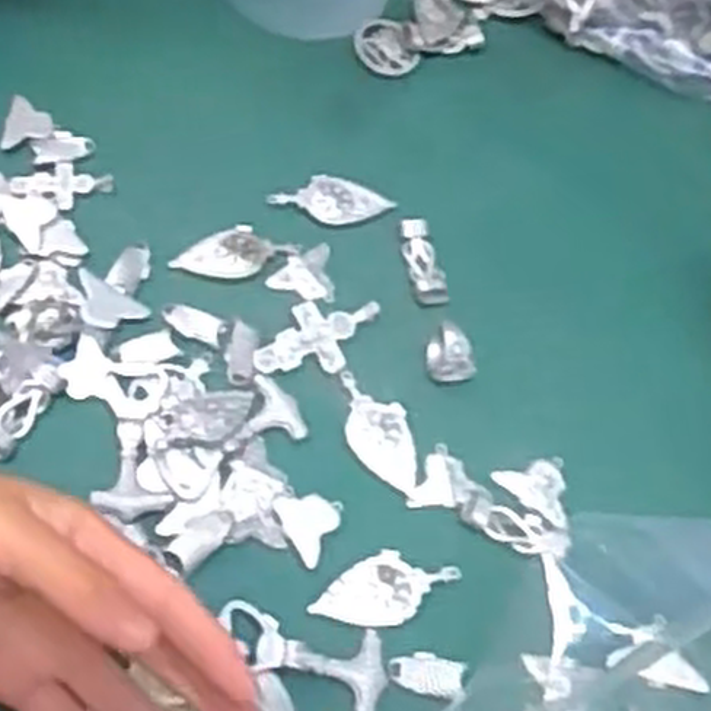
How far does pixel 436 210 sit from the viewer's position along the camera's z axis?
554mm

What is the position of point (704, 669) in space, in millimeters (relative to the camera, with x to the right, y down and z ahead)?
(134, 121, 485)

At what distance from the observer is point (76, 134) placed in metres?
0.54

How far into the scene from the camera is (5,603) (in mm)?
362

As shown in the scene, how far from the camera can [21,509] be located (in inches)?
13.35

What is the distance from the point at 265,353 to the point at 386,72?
0.586 feet

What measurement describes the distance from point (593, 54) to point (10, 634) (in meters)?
0.43

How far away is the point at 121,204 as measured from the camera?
528 millimetres

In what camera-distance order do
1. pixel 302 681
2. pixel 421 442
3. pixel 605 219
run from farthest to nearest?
1. pixel 605 219
2. pixel 421 442
3. pixel 302 681

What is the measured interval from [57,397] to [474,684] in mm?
203

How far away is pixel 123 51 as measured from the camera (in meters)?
0.57

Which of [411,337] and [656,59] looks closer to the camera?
[411,337]

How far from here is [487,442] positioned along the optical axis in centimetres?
51.1

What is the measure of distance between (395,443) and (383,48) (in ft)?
0.71

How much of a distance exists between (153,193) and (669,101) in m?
0.28

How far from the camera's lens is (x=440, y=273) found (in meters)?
0.54

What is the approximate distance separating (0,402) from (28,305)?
4.6 cm

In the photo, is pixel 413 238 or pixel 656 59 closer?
pixel 413 238

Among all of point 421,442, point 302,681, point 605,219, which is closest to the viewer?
point 302,681

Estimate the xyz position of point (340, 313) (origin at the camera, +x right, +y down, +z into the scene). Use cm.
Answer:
(-0.8, -1.9, 51.9)

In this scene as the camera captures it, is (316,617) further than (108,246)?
No

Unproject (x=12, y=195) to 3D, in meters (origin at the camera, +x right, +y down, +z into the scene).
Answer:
(-0.160, -0.074, 0.512)

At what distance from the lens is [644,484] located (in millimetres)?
515
